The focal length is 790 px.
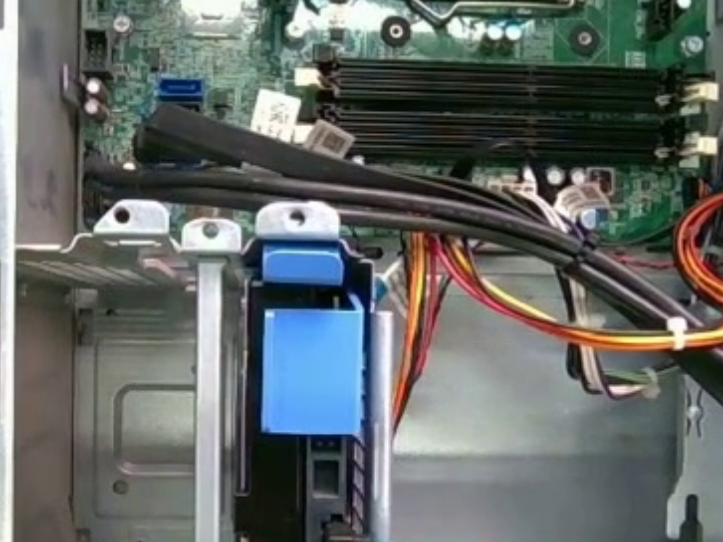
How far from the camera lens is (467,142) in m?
0.307

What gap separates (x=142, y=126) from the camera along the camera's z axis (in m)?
0.275

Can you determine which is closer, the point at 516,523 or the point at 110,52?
the point at 110,52

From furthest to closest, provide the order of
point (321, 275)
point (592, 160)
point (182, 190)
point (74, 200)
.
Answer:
point (592, 160)
point (74, 200)
point (182, 190)
point (321, 275)

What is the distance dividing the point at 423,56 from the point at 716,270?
0.136m

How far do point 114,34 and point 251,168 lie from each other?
106 millimetres

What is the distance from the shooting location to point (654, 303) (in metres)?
0.246

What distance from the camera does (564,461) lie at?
0.328 meters

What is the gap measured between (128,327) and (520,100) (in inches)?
6.92

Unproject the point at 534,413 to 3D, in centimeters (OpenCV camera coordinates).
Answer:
(7.1, 5.9, 32.8)

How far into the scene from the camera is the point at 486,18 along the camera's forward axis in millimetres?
321

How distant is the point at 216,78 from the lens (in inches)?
12.05

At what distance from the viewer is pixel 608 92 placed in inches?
12.58

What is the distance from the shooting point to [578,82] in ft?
1.047

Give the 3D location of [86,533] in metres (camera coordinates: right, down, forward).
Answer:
(-0.108, 0.103, 0.295)

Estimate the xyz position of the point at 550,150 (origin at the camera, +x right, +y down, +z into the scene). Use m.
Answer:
(0.071, -0.045, 0.312)

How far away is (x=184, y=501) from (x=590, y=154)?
20.8cm

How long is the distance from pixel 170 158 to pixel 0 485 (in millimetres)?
144

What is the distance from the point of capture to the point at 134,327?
30.7 cm

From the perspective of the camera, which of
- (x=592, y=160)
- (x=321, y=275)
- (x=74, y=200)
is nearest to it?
(x=321, y=275)

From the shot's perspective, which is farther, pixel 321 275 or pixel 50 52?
pixel 50 52

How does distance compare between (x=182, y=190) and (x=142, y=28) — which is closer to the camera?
(x=182, y=190)

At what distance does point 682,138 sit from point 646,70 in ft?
0.102
